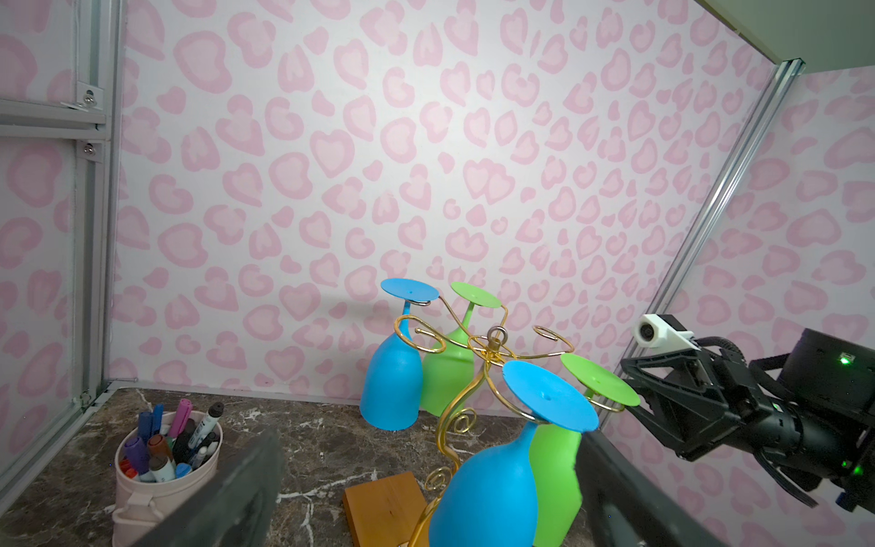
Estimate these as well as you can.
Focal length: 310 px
- What distance is the pen cup at <147, 502> from the robot's fingertips (meters)? Tell me briefly.
- The Euclidean distance from the gripper fingertips to the pen cup at <147, 502> is 0.387 m.
